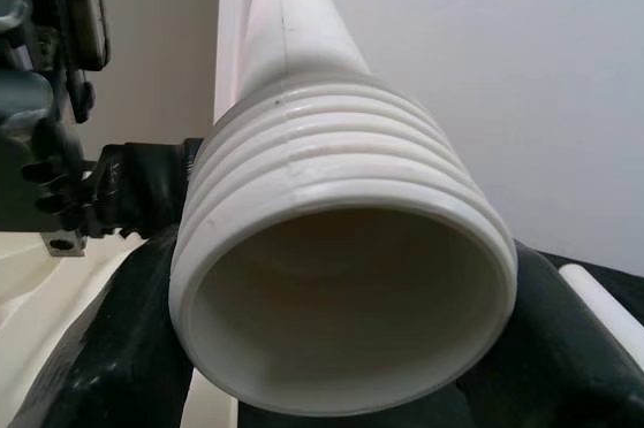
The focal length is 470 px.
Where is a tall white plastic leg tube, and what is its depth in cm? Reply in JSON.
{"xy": [364, 203], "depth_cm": 5.3}
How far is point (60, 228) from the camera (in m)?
0.101
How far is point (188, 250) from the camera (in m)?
0.061
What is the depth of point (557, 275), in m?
0.066
